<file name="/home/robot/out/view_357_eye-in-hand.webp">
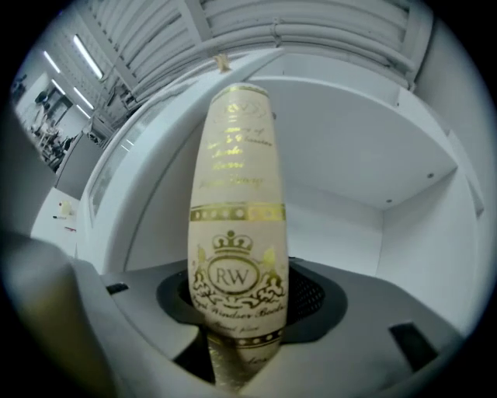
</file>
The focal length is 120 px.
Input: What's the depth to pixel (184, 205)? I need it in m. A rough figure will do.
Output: 0.10 metres
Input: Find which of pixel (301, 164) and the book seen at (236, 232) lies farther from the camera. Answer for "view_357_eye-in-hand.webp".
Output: pixel (301, 164)
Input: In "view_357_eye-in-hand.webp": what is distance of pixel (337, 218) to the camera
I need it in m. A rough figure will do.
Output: 0.26 metres
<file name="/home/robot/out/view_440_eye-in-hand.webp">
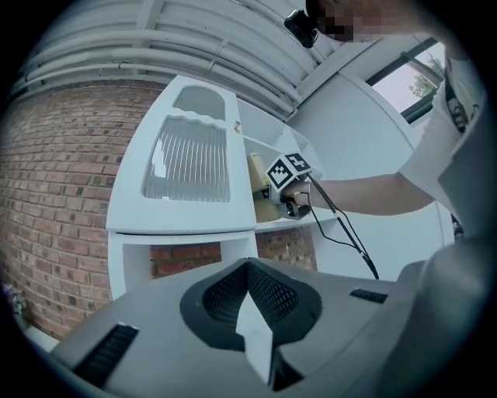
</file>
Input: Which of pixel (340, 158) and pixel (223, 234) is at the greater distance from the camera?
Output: pixel (340, 158)
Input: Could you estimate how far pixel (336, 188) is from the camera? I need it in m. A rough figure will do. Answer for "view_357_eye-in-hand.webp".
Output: 0.26 metres
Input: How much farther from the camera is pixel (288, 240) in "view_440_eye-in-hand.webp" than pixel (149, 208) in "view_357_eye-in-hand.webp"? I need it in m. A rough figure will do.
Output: 0.71 metres
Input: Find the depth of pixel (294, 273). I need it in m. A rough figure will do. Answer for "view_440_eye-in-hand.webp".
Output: 0.08 metres
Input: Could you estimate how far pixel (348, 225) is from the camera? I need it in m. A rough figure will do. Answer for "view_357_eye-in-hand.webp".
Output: 0.25 metres
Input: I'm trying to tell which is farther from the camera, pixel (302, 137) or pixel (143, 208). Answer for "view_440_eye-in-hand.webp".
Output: pixel (302, 137)
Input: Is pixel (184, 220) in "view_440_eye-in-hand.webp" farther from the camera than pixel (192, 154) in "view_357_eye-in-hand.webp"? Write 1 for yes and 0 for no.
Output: 1
